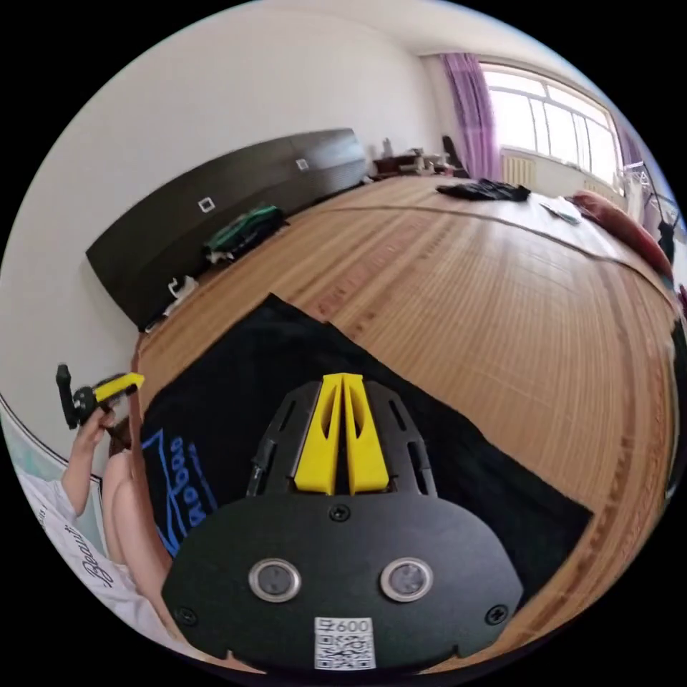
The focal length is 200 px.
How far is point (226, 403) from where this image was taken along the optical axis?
0.282 m

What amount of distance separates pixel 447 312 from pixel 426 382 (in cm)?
13.5

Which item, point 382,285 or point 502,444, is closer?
point 502,444

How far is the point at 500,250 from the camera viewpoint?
36.4 cm

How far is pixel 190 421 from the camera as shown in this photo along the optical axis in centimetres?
28.1

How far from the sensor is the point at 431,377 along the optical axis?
23.9 cm

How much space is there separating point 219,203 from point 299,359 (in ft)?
5.472

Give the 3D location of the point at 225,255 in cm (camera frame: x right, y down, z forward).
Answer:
(-62.5, -51.5, 89.7)

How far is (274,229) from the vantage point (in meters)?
1.015

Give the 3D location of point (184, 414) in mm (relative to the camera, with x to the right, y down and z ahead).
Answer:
(-296, 115, 296)

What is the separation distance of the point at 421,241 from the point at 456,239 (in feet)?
0.316

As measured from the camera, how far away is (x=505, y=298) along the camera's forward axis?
27.7 cm

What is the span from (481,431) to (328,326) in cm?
27.2

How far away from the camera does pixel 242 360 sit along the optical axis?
1.101 feet

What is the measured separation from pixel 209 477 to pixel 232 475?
45mm

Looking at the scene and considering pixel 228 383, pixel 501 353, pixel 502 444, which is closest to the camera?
pixel 502 444

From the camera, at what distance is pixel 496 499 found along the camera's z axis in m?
0.124

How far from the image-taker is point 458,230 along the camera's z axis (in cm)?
46.5

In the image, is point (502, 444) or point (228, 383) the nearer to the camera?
point (502, 444)

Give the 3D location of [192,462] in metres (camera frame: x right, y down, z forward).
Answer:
(-0.229, 0.167, 0.230)

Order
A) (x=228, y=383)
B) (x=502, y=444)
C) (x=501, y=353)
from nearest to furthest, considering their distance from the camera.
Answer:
(x=502, y=444) → (x=501, y=353) → (x=228, y=383)

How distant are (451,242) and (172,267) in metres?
1.653
